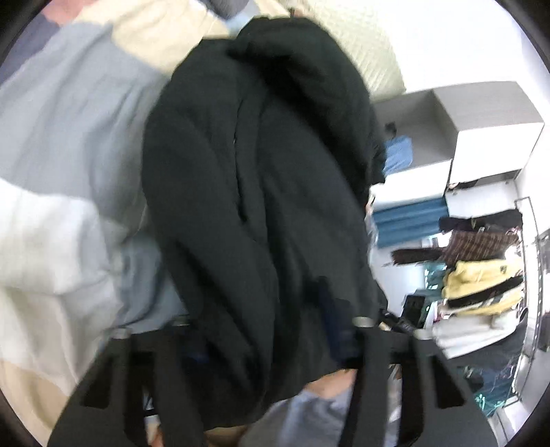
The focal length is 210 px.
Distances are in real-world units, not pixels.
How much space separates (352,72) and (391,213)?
7.013 ft

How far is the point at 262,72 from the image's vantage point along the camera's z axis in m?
0.222

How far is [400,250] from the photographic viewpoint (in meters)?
1.341

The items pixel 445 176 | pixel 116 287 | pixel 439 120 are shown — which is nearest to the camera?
pixel 116 287

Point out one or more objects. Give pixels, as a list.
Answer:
- cream pillow (361, 45)
- large black puffer jacket (254, 179)
- patchwork cover (62, 120)

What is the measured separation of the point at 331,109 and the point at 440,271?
1.649m

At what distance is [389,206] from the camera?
6.689 feet

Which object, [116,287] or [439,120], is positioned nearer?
[116,287]

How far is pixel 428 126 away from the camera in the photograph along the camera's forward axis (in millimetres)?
1289

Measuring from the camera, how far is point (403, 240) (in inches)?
75.65

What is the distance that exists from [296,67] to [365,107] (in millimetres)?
157

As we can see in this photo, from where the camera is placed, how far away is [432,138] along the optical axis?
126.5 cm

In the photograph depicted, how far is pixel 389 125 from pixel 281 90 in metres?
1.677

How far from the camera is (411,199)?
182.1 cm

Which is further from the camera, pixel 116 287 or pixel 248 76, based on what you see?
pixel 248 76

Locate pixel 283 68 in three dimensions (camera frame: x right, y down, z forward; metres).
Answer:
(0.013, -0.211, 0.225)

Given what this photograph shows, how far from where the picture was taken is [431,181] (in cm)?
145.1

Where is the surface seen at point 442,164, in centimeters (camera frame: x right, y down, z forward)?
(133.2, -48.6, 120.4)
